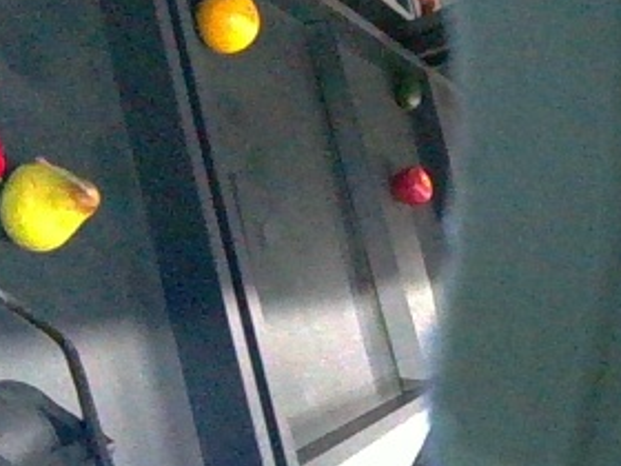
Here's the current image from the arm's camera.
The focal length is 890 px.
How broad is the yellow-green fruit at (x=49, y=203) (cm)? Answer in a sentence. Answer: It measures about 6.6cm.
What's the camera depth reading for the yellow-green fruit at (x=49, y=203) (cm)? Answer in a sentence. Answer: The depth is 70.6cm.
